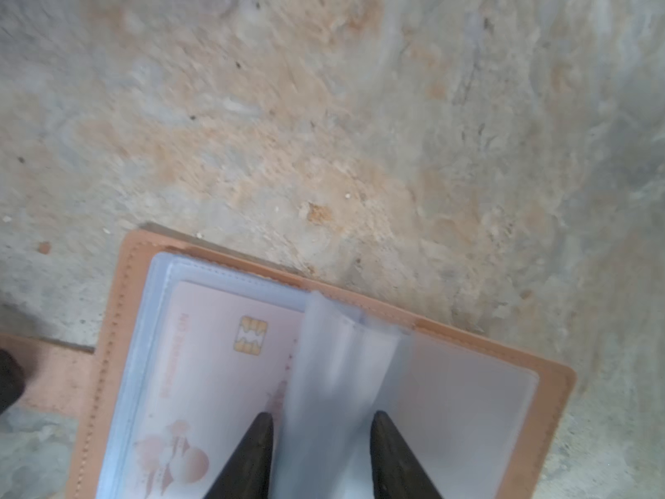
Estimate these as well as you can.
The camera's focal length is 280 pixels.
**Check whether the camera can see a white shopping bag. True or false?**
false

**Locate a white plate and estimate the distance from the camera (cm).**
not visible

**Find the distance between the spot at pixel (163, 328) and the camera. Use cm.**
9.3 cm

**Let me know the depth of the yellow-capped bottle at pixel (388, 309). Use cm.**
yellow-capped bottle not found

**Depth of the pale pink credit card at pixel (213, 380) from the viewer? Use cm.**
9.7 cm

